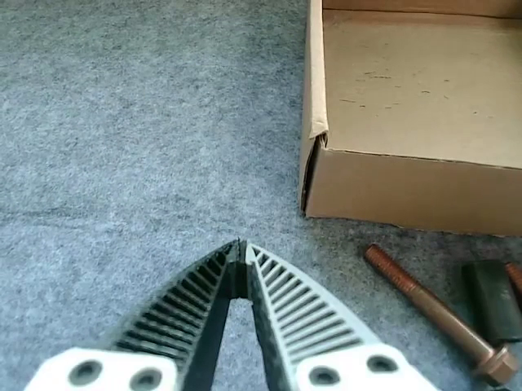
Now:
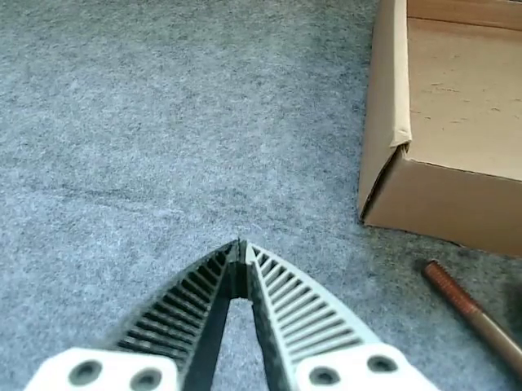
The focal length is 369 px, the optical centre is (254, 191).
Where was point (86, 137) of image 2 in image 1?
[20, 157]
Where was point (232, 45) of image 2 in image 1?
[168, 50]
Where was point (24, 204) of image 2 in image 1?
out of view
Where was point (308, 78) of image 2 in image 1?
[245, 77]
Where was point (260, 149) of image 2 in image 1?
[200, 152]
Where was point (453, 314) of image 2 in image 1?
[396, 294]
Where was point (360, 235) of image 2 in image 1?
[303, 227]
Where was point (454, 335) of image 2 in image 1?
[397, 314]
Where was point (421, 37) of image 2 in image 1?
[352, 28]
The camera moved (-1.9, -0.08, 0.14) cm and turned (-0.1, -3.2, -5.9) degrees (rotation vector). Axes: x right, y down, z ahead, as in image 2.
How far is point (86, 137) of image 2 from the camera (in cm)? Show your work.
Same point in image 1: (20, 157)
Lens distortion: small
With the camera's turn undone = (20, 157) rotated by (0.1, 3.2, 5.9) degrees = (52, 135)
Parallax in x = 52 - 86 = -34 px
Pixels from centre = 52 - 254 = -202 px
Depth = (focal length × move right - pixels from centre × move ahead) / parallax = (369 × (-1.9) - (-202) × 0.14) / (-34) = (-701.1 - (-28.28)) / (-34) = -672.82 / (-34) = 19.8 cm
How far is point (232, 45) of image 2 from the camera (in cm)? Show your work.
Same point in image 1: (168, 50)
Lens distortion: small
With the camera's turn undone = (168, 50) rotated by (0.1, 3.2, 5.9) degrees = (204, 44)
Parallax in x = 204 - 232 = -28 px
Pixels from centre = 204 - 254 = -50 px
Depth = (focal length × move right - pixels from centre × move ahead) / parallax = (369 × (-1.9) - (-50) × 0.14) / (-28) = (-701.1 - (-7)) / (-28) = -694.1 / (-28) = 24.8 cm
